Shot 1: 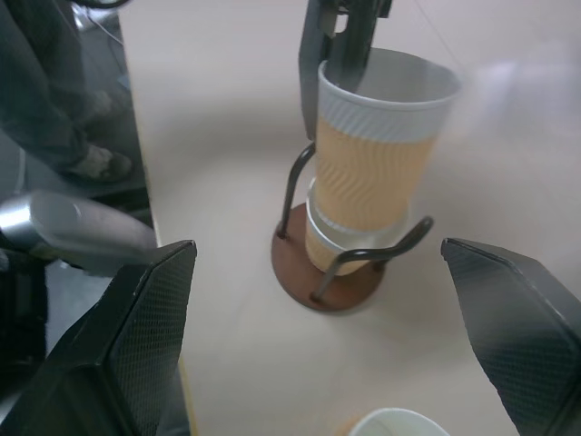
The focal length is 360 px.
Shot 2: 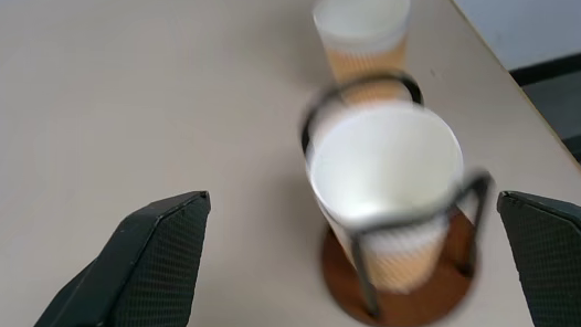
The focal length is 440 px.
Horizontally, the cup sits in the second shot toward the right.
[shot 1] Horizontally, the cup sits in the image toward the right.
